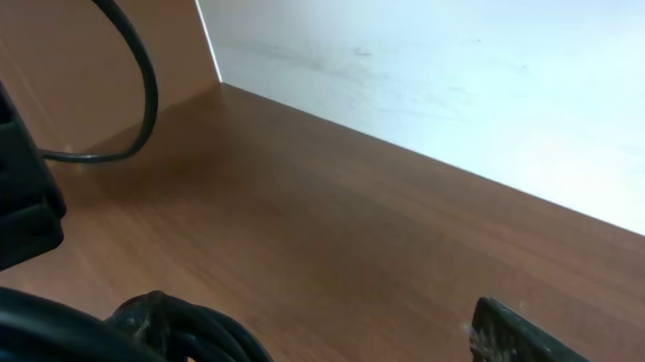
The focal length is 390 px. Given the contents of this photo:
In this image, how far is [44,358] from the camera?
54mm

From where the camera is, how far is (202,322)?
10.4 cm

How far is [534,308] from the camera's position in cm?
46.5

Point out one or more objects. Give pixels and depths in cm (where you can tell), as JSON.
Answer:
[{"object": "white wall", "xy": [487, 58], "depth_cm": 54.4}, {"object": "cords", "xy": [203, 340]}]

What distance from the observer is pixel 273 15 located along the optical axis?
0.811 metres

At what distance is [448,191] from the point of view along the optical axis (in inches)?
25.27

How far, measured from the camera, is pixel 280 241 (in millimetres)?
604

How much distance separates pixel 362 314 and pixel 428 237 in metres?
0.158

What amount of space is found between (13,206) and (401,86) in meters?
0.616

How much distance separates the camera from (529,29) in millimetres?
486

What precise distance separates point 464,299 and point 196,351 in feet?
1.484

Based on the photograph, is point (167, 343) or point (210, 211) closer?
point (167, 343)

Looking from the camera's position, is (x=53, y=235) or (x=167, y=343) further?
(x=53, y=235)

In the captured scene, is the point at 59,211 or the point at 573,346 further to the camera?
the point at 573,346

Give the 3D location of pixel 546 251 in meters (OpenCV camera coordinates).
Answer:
(0.302, 0.095, 0.525)

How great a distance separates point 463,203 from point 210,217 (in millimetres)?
416

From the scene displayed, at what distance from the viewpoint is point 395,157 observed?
28.81 inches

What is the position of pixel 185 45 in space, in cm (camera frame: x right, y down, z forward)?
(-35.2, -35.0, 100.2)
